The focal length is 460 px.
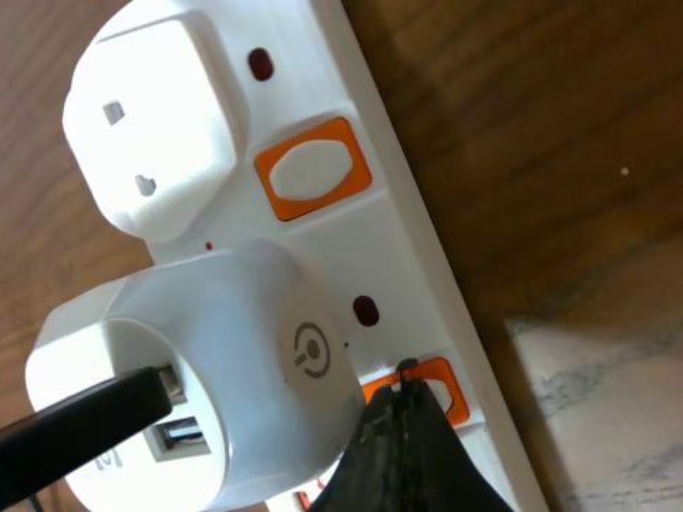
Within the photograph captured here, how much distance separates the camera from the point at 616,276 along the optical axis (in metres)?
0.094

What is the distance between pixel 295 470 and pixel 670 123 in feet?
0.308

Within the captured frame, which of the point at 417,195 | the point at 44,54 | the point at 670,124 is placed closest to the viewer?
the point at 670,124

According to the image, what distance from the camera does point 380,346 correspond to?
98 mm

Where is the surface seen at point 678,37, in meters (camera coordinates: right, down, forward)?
(0.063, -0.041, 0.080)

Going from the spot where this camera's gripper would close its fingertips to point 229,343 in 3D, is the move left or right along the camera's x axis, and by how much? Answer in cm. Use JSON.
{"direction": "left", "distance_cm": 2.5}

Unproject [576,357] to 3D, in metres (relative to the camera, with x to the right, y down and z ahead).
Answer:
(0.054, 0.024, 0.102)

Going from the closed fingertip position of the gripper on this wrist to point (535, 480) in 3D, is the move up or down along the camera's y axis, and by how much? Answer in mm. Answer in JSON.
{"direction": "down", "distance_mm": 21}

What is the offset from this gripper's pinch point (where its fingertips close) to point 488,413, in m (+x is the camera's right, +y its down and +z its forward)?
(0.025, 0.001, 0.006)

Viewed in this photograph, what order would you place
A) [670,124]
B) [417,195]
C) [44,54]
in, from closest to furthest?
[670,124], [417,195], [44,54]

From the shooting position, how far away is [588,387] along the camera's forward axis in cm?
10.3

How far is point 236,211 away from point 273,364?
0.138ft

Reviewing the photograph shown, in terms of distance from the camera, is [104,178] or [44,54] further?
[44,54]

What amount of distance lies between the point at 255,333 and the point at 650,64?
3.46 inches

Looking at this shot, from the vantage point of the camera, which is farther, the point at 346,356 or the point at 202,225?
the point at 202,225

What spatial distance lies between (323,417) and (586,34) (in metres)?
0.088

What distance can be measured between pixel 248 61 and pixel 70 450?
0.075m

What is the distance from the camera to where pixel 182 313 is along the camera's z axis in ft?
0.252

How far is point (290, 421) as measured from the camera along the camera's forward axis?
0.074 m

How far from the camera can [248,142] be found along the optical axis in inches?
3.87

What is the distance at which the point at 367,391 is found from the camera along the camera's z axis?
100 mm

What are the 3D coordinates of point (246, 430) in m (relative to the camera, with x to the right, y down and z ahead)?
(-0.015, 0.027, 0.074)

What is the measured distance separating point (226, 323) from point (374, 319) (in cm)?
3.4

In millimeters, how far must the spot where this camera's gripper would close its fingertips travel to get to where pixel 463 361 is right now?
22

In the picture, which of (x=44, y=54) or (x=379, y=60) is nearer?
(x=379, y=60)

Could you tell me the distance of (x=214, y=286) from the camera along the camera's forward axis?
78 millimetres

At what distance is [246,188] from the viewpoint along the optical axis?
0.101 metres
